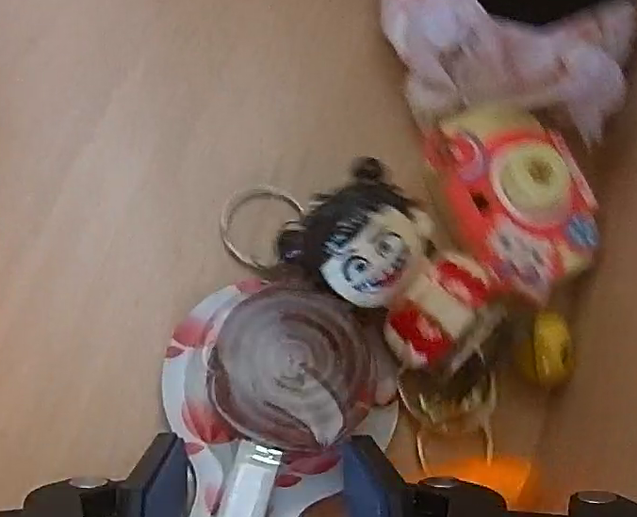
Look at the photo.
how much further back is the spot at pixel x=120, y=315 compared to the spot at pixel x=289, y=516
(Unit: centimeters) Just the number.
2.8
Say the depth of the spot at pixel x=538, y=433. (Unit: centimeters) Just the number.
17.7
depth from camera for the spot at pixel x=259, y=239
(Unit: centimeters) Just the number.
18.3
